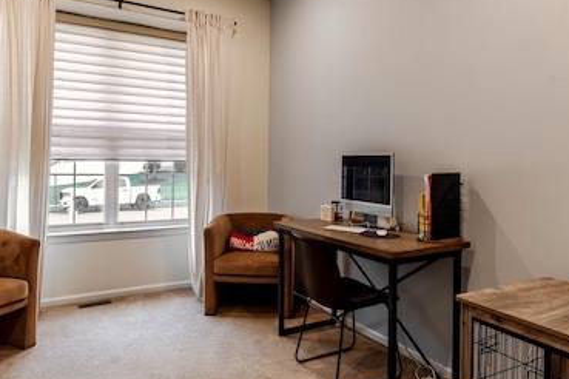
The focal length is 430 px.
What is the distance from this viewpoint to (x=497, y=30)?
89.0 inches

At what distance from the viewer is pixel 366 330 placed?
315 cm

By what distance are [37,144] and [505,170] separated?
3.14 meters

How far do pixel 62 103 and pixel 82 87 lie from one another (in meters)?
0.22

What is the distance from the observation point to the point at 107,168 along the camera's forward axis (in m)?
3.86

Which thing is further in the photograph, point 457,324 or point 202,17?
point 202,17

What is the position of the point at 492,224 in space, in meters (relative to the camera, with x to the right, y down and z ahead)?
(1.08, 0.18, 2.30)

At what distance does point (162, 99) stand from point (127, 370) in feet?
7.94

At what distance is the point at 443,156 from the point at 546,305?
113 centimetres

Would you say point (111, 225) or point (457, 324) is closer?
point (457, 324)

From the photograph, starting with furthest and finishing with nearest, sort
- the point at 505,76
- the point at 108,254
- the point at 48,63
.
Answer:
the point at 108,254 > the point at 48,63 > the point at 505,76

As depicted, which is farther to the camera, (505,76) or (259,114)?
(259,114)

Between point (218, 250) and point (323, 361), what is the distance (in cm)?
126

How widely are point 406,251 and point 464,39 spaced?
1.25 meters

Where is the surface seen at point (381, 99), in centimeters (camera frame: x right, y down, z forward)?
(66, -62, 297)

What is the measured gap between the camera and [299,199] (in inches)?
152

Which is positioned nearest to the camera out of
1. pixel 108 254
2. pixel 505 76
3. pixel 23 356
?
pixel 505 76

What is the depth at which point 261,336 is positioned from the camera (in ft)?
10.0

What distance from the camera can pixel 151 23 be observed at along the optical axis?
152 inches

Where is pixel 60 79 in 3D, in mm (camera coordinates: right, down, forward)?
(-1878, -926, 3540)

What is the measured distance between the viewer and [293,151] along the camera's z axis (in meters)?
3.95

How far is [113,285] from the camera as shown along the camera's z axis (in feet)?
12.5

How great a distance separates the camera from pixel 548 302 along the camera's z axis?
1647mm
